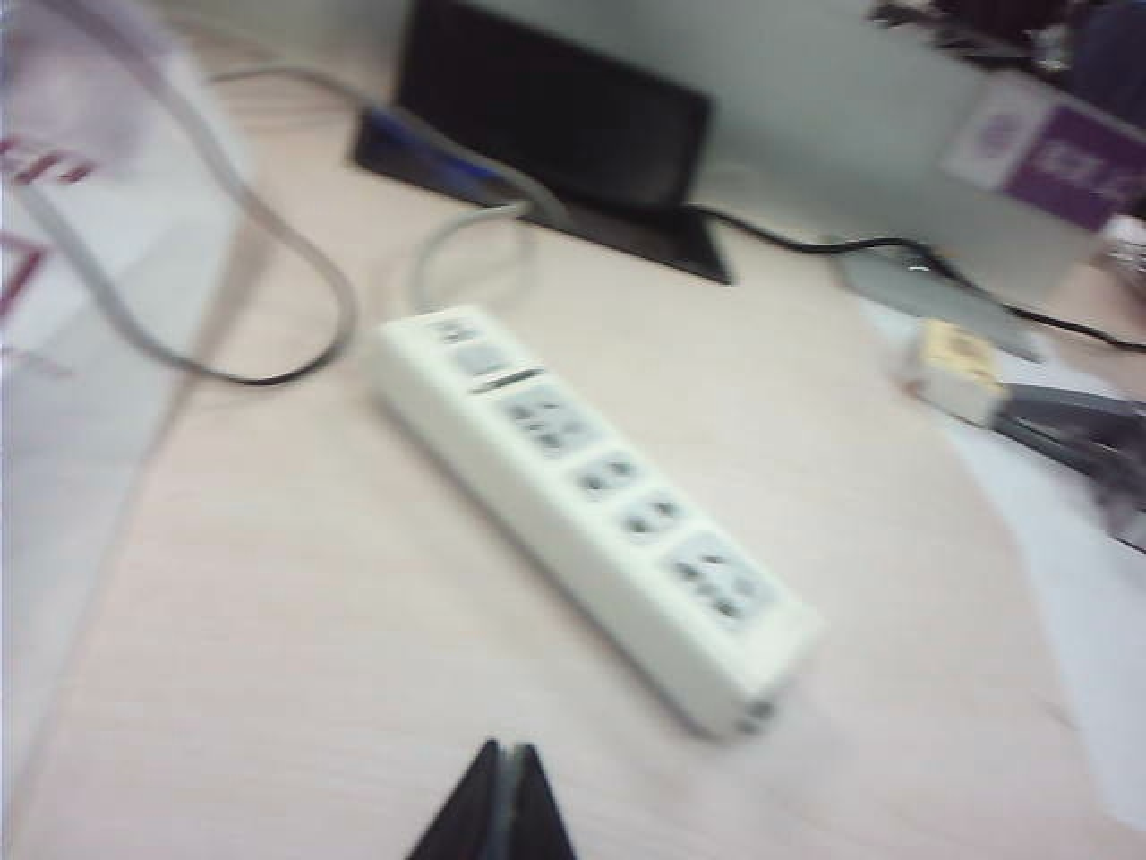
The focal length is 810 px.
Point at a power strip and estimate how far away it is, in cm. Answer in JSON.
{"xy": [718, 631], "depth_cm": 26.0}
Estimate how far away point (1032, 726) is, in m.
0.335
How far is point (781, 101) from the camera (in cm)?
63.3
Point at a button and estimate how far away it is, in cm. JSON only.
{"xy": [478, 359], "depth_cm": 32.4}
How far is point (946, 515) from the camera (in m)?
0.436
